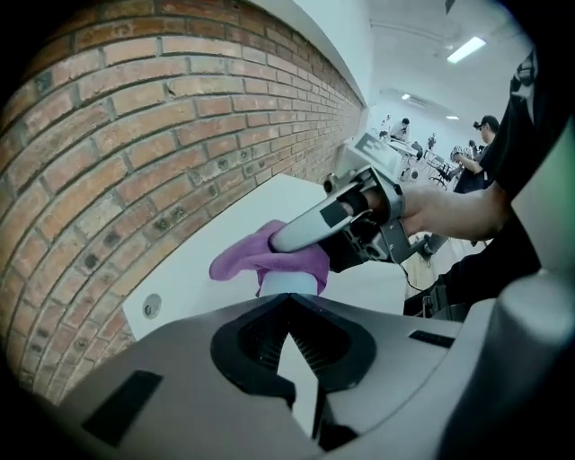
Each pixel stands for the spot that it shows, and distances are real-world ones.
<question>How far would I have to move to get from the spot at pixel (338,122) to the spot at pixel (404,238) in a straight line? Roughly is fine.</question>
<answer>170 cm</answer>
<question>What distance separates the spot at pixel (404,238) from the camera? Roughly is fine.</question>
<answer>13 cm</answer>
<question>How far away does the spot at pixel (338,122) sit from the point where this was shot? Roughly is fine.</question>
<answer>124 cm</answer>
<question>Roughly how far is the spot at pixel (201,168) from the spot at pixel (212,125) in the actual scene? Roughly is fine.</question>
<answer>13 cm</answer>
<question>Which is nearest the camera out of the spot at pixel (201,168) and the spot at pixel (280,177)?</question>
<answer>The spot at pixel (201,168)</answer>
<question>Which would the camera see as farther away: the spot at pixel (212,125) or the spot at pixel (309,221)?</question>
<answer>The spot at pixel (212,125)</answer>
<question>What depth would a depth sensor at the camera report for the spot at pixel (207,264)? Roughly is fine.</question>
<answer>32 cm</answer>
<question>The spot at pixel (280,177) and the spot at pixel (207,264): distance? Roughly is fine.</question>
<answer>51 cm</answer>
